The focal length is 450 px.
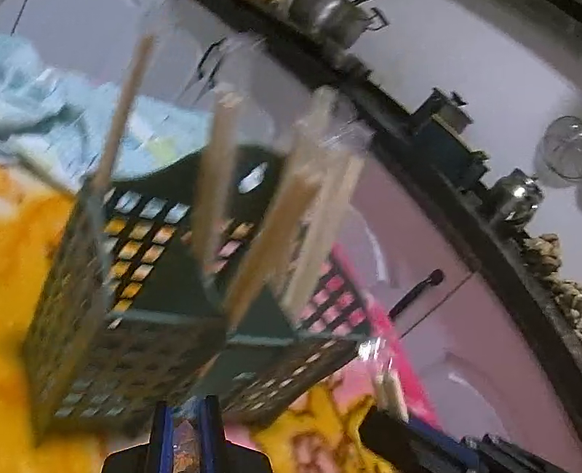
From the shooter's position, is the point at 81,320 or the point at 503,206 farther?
the point at 503,206

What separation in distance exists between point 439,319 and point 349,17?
2.993ft

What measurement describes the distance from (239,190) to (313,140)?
4.8 cm

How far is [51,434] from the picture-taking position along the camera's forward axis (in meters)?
0.195

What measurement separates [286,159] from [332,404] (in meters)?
0.239

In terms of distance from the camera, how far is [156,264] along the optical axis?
0.794 feet

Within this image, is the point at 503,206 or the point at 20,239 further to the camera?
the point at 503,206

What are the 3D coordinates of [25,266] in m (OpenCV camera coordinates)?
(-0.179, 0.016, 0.266)

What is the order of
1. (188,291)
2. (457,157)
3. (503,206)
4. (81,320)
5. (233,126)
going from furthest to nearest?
(503,206), (457,157), (188,291), (233,126), (81,320)

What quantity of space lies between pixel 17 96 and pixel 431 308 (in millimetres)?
586

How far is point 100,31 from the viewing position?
121.8 centimetres

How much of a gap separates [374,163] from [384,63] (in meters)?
0.831

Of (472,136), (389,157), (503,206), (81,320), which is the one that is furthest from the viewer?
(472,136)

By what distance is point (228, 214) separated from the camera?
248 millimetres

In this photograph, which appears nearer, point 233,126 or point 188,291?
point 233,126

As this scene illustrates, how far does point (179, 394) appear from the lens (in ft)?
0.724

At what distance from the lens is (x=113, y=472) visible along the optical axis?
0.250 ft

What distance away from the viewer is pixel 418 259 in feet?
2.179

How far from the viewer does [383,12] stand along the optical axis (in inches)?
56.38

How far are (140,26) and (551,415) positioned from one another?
144.2 centimetres

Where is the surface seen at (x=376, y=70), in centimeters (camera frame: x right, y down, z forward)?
(30.8, -55.6, 142.8)

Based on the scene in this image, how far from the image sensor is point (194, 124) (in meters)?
0.655

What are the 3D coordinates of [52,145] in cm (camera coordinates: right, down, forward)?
(-21.0, -9.1, 36.2)
